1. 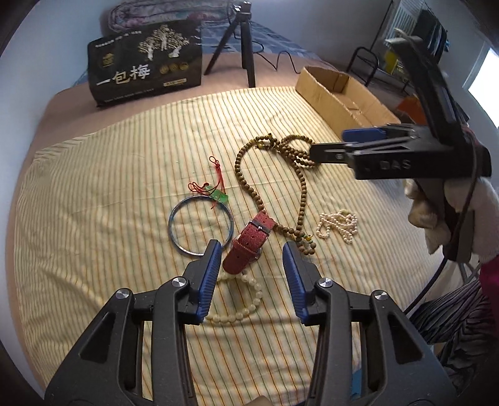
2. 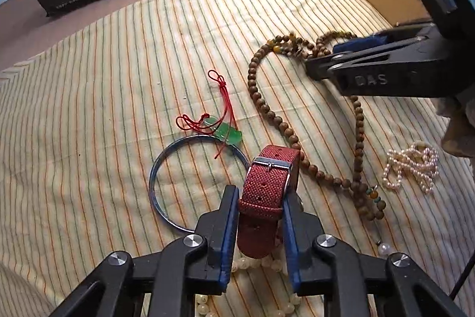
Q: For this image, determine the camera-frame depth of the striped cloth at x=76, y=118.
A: 6.8 inches.
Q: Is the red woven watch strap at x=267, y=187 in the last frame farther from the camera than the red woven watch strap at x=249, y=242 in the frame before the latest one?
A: No.
